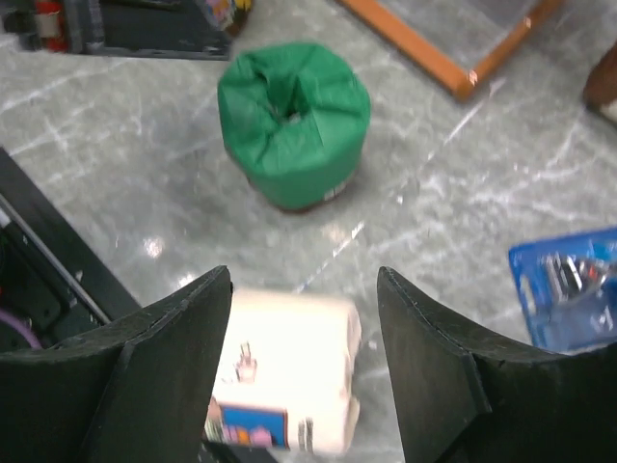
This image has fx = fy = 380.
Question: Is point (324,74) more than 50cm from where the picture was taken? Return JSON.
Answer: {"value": false}

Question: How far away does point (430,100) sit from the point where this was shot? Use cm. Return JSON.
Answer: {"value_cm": 39.7}

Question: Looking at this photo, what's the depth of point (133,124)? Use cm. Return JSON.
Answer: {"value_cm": 41.0}

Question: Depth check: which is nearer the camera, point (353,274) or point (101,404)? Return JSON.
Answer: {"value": "point (101,404)"}

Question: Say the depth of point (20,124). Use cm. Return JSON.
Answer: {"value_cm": 41.8}

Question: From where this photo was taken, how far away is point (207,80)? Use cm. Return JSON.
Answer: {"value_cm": 41.5}

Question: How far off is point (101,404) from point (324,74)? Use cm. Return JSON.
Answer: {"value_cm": 26.5}

